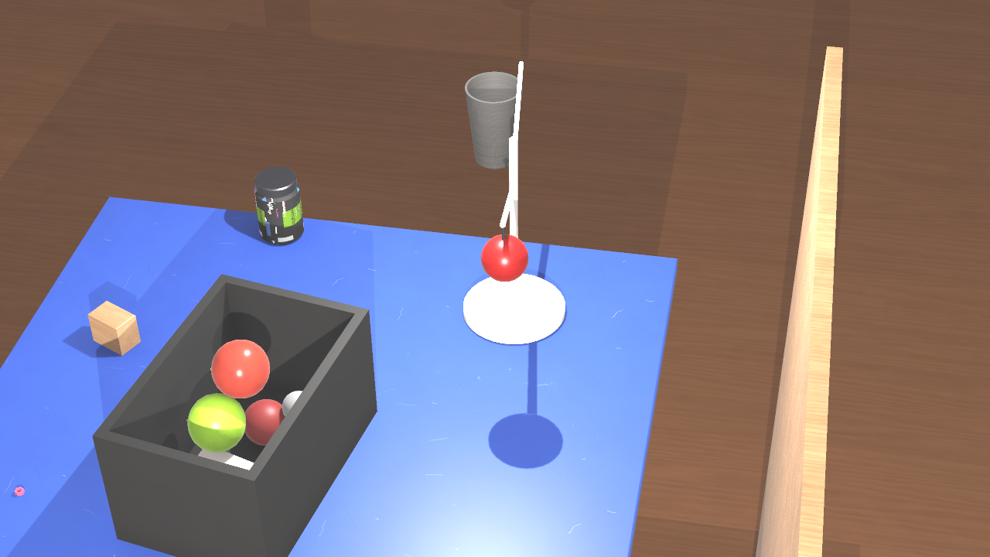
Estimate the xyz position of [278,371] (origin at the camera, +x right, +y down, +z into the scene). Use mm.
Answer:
(-276, 119, 2021)

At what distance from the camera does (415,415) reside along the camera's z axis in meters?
2.012

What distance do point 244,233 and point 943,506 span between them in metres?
1.571

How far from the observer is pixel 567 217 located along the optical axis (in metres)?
3.858

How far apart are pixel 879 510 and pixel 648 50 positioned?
176.0 cm

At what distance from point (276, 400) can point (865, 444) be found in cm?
161.3

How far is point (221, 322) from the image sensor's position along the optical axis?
196.7cm

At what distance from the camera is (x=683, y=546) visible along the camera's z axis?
3.047 meters

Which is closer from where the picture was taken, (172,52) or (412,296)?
(412,296)

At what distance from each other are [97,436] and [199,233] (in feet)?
2.003

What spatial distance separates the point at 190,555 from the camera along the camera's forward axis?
1.824 meters

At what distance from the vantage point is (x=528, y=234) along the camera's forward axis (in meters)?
3.808

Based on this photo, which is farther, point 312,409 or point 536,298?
point 536,298

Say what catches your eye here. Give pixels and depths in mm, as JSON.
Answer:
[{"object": "cup", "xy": [492, 116], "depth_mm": 2076}, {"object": "block", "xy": [114, 328], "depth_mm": 2076}]

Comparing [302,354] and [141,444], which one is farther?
[302,354]

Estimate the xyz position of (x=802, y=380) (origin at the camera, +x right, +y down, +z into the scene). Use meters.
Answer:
(0.320, 0.106, 1.651)

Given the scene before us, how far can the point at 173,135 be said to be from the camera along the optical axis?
4152mm

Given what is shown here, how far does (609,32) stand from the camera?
178.52 inches
